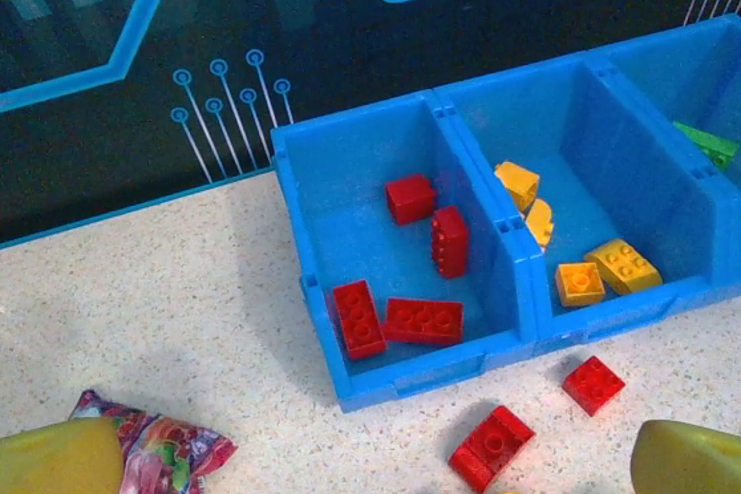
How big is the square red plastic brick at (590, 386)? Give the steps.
Real span ~ 3.3 cm
Opposite edges: (576, 401), (607, 370)
Apparent span = sqrt((607 - 576)**2 + (401 - 370)**2) = 44 px
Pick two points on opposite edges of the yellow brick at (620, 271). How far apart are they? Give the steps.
Real span ~ 3.6 cm
Opposite edges: (609, 283), (639, 253)
Apparent span = sqrt((639 - 609)**2 + (283 - 253)**2) = 42 px
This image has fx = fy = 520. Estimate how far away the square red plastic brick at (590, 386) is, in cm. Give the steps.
Distance from the camera = focal length * real span / apparent span = 520 * 3.3 / 44 = 39.0 cm
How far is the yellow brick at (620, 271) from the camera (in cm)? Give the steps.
Distance from the camera = focal length * real span / apparent span = 520 * 3.6 / 42 = 44.6 cm
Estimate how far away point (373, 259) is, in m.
0.502
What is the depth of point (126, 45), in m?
0.470
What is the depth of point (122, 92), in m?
0.501
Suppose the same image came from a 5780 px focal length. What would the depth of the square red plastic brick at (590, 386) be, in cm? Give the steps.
Distance from the camera = focal length * real span / apparent span = 5780 * 3.3 / 44 = 433.5 cm
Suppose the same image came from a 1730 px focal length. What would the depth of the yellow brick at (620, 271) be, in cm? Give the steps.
Distance from the camera = focal length * real span / apparent span = 1730 * 3.6 / 42 = 148.3 cm
